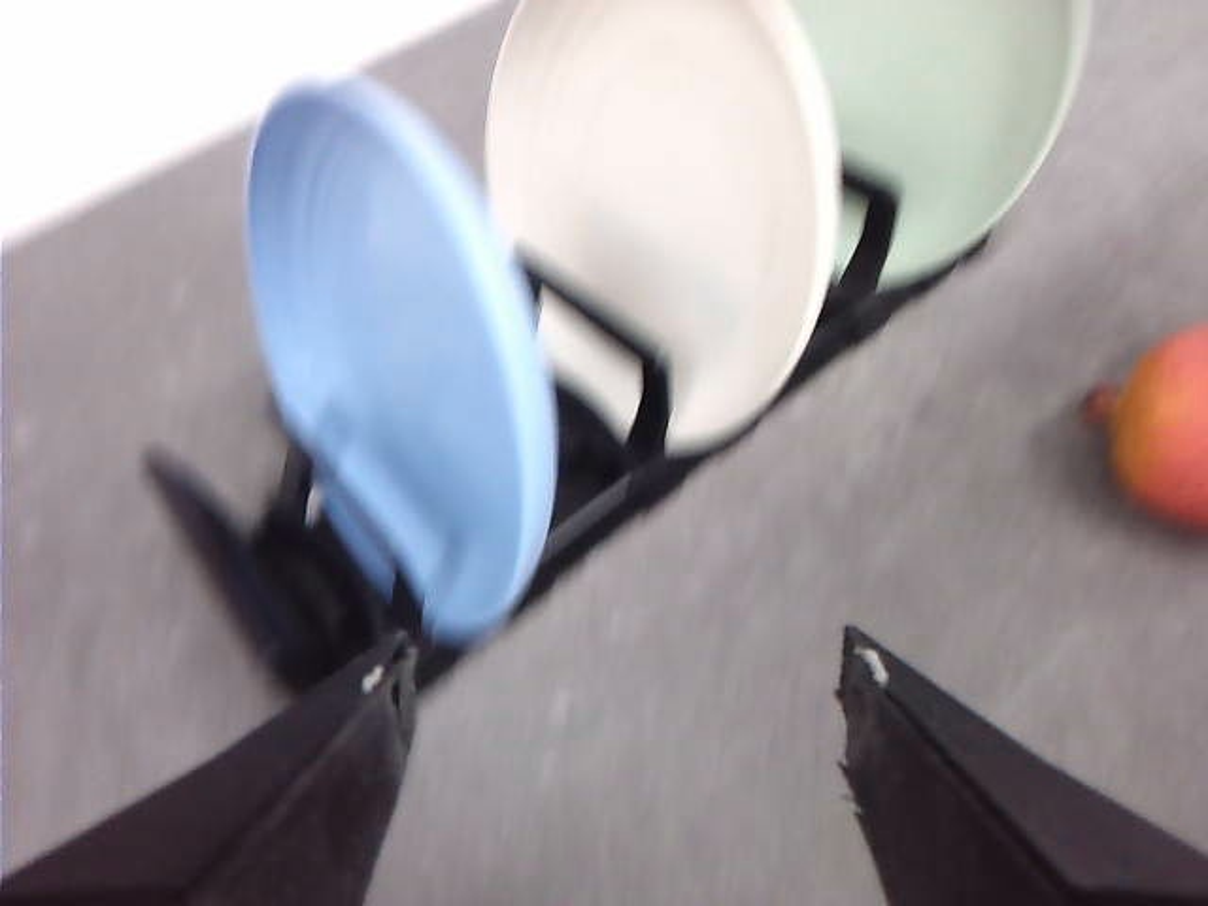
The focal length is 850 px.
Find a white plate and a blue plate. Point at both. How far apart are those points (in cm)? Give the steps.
White plate: pixel (665, 159), depth ~ 36.8 cm
Blue plate: pixel (408, 376), depth ~ 35.3 cm
Gap in the image plane ~ 14.2 cm
Depth gap = 36.8 - 35.3 = 1.5 cm
Distance = sqrt(gap in the image plane**2 + depth gap**2) = sqrt(14.2**2 + 1.5**2) = 14.3 cm
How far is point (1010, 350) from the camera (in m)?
0.435
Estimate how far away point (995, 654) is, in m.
0.337
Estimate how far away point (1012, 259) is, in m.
0.475
